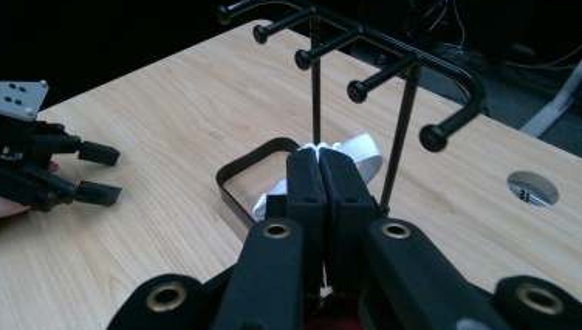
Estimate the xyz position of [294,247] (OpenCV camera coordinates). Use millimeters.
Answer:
(1, 16, 66)

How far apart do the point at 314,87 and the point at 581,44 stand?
1822 millimetres

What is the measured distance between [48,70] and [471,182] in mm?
1022

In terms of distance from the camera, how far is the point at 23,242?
1.097ft

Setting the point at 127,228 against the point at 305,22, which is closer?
the point at 127,228

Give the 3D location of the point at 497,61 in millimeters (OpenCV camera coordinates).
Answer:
(858, -431, 1393)

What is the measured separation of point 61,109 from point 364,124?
17.15 inches

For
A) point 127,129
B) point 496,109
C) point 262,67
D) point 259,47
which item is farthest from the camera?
point 496,109

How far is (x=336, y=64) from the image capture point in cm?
54.5

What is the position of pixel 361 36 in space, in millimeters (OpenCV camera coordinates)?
(45, -83, 217)

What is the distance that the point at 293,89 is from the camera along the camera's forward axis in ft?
1.647

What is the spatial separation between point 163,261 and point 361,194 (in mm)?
283

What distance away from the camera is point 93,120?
466mm

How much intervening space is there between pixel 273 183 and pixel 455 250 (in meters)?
0.190

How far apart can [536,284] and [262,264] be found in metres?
0.048

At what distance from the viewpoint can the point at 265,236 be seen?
69 millimetres

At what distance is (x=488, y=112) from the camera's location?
1453 mm

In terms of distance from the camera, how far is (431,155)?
400 mm

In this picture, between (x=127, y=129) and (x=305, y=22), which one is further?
(x=305, y=22)

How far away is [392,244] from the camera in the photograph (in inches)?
2.65

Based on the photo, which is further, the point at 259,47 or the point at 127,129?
the point at 259,47

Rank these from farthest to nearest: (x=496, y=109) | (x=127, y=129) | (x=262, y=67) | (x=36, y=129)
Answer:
1. (x=496, y=109)
2. (x=262, y=67)
3. (x=127, y=129)
4. (x=36, y=129)

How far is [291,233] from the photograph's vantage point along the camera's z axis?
0.071 m
